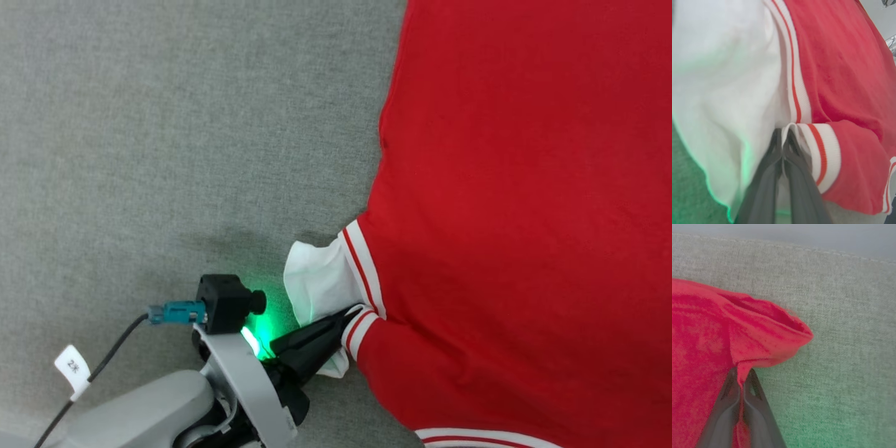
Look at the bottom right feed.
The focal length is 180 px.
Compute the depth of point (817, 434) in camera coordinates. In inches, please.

4.8 inches

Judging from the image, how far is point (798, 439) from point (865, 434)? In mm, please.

44 millimetres

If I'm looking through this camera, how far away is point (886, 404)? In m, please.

0.136 metres

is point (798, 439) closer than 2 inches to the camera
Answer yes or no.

No

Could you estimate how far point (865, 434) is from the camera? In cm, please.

12.8 centimetres

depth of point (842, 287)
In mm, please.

152 millimetres

